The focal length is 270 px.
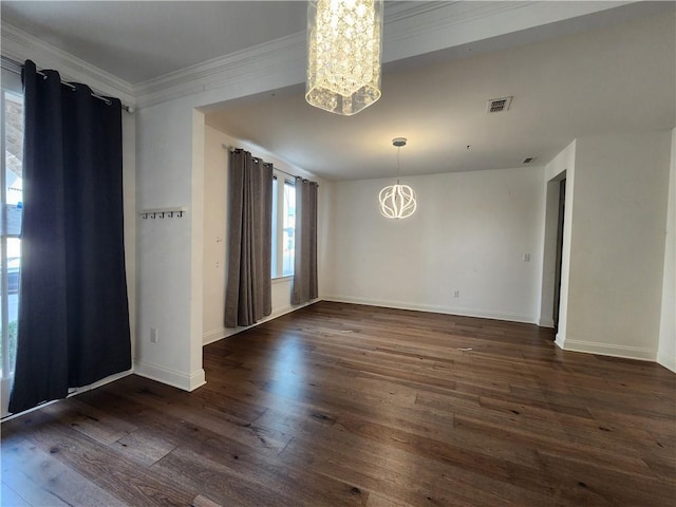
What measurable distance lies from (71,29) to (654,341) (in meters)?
5.88

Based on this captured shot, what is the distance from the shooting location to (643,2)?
1.14 metres

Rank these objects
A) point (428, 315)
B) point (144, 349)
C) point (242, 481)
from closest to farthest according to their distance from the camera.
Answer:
point (242, 481) → point (144, 349) → point (428, 315)

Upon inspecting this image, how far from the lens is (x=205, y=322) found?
10.7 feet

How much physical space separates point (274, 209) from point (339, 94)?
3319mm

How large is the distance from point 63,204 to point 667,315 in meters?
5.66

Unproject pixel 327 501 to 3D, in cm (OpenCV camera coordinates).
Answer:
(-5, 120, 130)

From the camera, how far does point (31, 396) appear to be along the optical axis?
5.85 ft

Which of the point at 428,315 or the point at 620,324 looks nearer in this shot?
the point at 620,324

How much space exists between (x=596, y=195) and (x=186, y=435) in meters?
4.61

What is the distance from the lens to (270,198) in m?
4.02

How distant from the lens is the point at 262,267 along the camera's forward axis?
3949 millimetres

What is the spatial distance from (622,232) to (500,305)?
198 cm

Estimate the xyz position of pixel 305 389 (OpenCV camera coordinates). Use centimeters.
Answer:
(-27, 116, 229)

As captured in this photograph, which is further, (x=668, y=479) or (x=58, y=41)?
(x=58, y=41)

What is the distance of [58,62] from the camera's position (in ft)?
6.27

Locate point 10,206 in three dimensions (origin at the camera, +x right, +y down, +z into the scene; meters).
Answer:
(-2.19, -0.31, 1.80)

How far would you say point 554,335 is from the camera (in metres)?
3.78

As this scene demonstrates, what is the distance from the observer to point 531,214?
174 inches

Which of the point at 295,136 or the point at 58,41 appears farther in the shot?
the point at 295,136

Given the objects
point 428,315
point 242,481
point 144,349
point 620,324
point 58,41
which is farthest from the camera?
point 428,315

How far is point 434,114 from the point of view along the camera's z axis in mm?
2607

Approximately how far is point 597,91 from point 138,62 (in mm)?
3585
